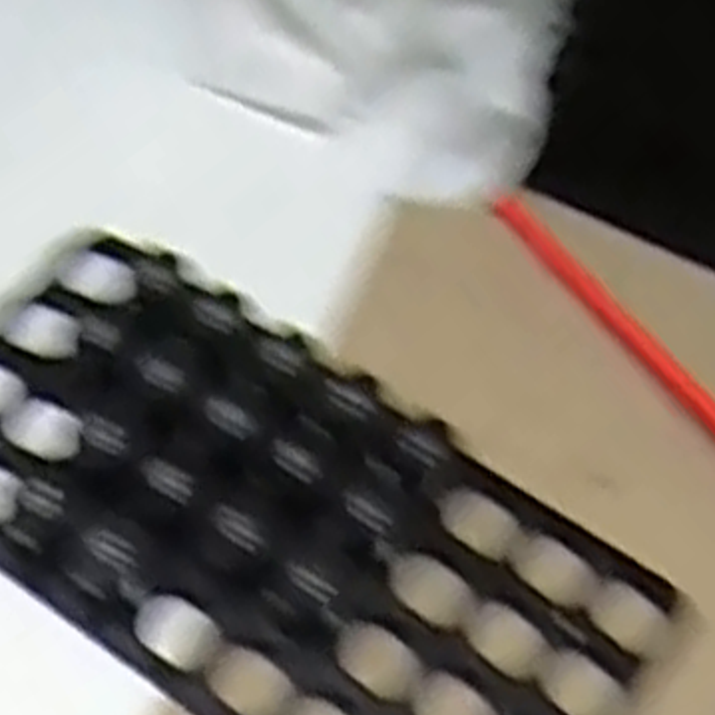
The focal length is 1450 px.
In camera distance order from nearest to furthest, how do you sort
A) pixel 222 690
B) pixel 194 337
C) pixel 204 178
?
pixel 222 690
pixel 194 337
pixel 204 178

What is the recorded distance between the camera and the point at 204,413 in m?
0.372

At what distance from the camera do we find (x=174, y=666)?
34.7 cm

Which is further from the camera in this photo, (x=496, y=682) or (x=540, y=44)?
(x=540, y=44)

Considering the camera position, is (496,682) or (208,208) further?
(208,208)

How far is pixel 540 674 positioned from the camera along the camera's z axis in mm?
359

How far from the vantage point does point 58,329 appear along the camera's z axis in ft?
1.297

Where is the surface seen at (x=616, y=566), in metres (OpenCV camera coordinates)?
(0.066, 0.054, 0.379)

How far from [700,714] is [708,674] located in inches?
0.43

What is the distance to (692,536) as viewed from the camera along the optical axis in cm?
38.2

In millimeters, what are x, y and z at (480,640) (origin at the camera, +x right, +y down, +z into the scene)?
(30, 70, 362)

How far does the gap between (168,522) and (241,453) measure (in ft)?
0.087

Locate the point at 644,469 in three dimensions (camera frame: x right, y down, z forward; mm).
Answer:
(75, 30, 389)

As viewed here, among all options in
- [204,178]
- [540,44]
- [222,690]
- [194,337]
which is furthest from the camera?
[204,178]

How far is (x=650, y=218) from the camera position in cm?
42.5

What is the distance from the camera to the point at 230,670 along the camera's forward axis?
350 mm

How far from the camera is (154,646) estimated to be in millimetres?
349

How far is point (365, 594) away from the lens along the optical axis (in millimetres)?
363

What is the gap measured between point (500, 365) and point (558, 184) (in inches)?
2.65

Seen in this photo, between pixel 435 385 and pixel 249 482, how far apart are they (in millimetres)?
59

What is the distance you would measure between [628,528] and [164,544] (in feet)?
0.395

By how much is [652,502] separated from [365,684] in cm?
9.1

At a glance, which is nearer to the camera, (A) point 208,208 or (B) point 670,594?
(B) point 670,594
